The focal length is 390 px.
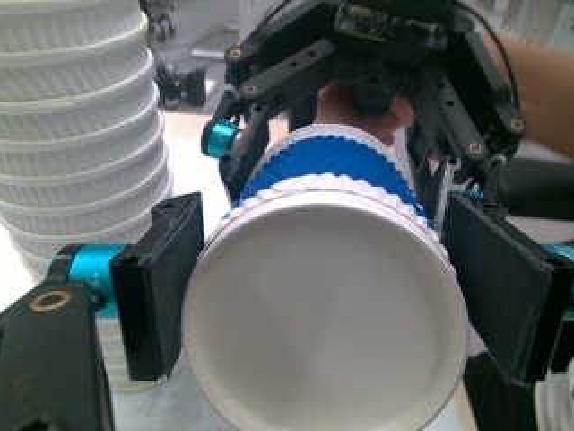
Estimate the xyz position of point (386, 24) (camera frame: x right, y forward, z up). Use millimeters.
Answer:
(43, 168, 83)

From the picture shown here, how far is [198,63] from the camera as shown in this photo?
249.4cm

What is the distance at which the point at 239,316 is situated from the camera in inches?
3.13

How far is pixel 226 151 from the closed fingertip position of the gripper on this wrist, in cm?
7.1

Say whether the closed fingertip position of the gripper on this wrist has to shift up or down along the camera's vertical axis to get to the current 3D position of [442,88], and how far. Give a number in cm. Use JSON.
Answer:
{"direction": "up", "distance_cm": 6.1}

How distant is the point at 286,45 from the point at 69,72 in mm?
95

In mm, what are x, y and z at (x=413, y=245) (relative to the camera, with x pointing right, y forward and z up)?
(24, 73, -6)

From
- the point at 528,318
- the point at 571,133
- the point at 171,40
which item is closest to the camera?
the point at 528,318

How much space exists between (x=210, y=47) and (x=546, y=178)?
2.792 meters

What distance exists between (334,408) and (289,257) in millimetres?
35

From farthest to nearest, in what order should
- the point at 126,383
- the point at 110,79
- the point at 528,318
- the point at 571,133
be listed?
the point at 571,133
the point at 126,383
the point at 110,79
the point at 528,318

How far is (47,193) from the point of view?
0.490 feet

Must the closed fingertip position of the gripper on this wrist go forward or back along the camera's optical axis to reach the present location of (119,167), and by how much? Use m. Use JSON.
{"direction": "forward", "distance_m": 0.041}

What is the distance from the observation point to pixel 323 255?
7.5 cm

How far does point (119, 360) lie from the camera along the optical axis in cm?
22.6

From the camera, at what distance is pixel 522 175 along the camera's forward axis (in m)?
0.361

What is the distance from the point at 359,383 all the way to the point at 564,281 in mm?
43

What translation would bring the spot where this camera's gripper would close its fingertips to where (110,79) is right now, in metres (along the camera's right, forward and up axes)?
(-0.074, 0.026, 0.056)

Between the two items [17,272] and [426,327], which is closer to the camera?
[426,327]

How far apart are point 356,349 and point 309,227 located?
0.028m

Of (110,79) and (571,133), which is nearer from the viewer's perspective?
(110,79)

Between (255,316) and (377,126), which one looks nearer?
(255,316)

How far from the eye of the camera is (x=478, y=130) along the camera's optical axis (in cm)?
17.1

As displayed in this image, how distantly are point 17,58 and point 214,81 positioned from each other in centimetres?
231.4

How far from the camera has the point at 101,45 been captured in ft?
0.429

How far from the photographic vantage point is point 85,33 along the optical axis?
0.126 meters

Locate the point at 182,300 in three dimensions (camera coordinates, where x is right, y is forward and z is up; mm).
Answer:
(-24, 88, -19)
